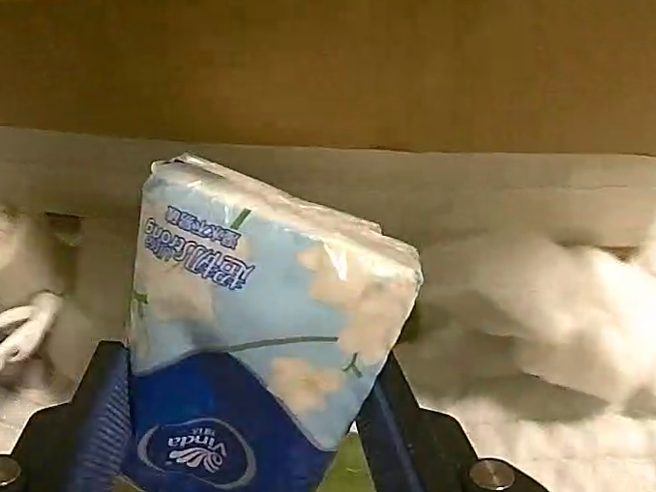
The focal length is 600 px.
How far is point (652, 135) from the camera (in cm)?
10.2
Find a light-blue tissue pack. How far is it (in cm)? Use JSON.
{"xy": [270, 312], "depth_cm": 10.2}
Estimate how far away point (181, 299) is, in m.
0.105
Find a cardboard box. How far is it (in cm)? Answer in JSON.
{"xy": [415, 94], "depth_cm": 10.7}
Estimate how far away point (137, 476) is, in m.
0.118
